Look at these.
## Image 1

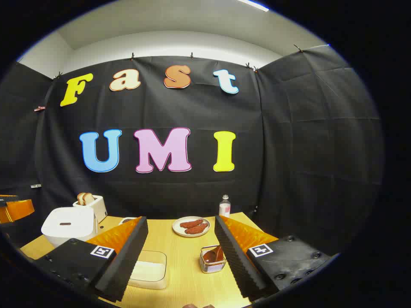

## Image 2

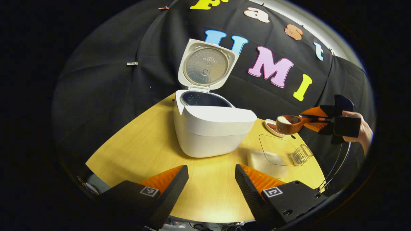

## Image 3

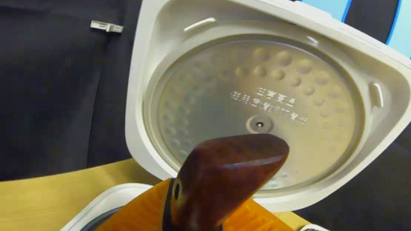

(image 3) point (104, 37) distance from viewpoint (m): 0.665
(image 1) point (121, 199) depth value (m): 0.740
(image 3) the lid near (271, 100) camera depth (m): 0.181
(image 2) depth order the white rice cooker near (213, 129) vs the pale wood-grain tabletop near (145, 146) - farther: pale wood-grain tabletop
